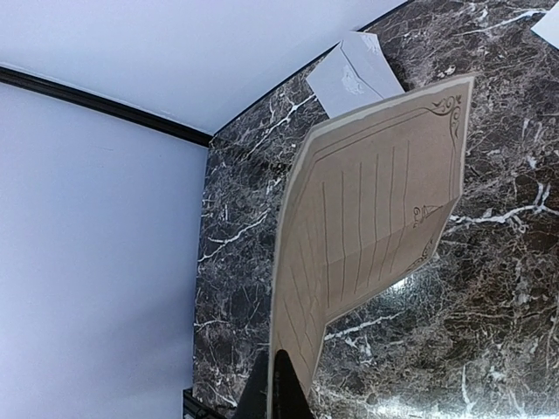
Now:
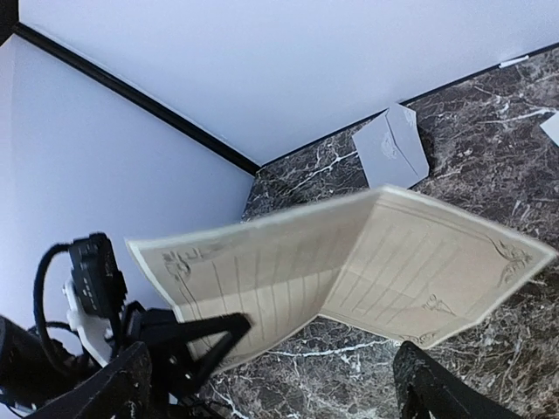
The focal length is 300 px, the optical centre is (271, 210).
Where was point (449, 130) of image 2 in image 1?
[421, 49]
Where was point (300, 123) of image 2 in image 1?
[244, 77]
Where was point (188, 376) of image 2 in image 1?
moved
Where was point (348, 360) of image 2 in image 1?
[355, 343]
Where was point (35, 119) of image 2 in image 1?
out of view
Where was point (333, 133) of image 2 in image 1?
[284, 81]
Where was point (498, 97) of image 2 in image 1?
[472, 4]
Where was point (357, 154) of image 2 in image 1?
[316, 98]
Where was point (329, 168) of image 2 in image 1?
[286, 119]
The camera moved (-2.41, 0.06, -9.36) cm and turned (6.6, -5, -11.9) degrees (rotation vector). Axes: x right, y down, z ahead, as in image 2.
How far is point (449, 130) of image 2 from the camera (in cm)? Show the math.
In image 1: (421, 49)
Lens distortion: too large to triangulate
Estimated depth ≈ 44.8 cm
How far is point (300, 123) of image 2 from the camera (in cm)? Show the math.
In image 1: (244, 77)
Lens distortion: too large to triangulate
Estimated depth ≈ 75.7 cm
